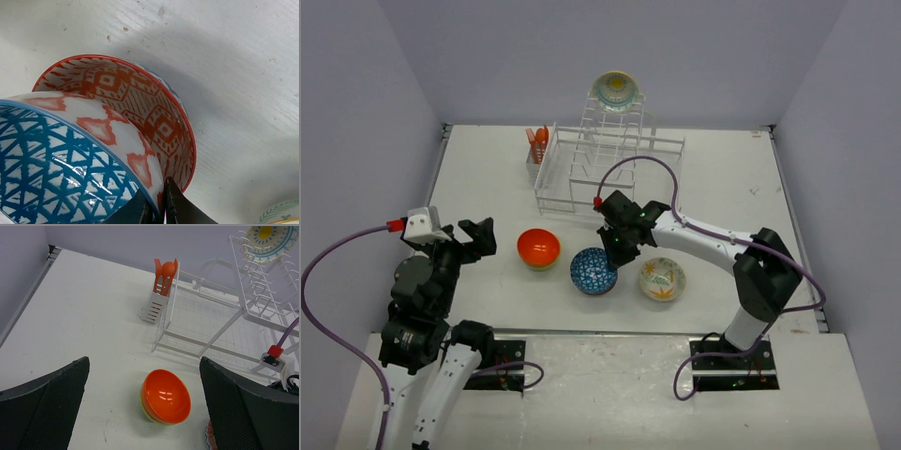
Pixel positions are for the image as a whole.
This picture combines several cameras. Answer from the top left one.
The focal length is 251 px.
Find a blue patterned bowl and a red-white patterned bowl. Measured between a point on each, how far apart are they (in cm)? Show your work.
Blue patterned bowl: at (50, 160), depth ≈ 17.2 cm
Red-white patterned bowl: at (138, 103), depth ≈ 17.6 cm
Difference in the image plane ≈ 7.3 cm
Depth difference = 17.6 - 17.2 = 0.4 cm
Total distance = √(difference in the image plane² + depth difference²) = √(7.3² + 0.4²) = 7.3 cm
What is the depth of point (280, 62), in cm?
16.0
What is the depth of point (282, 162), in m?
0.20
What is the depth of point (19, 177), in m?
0.16
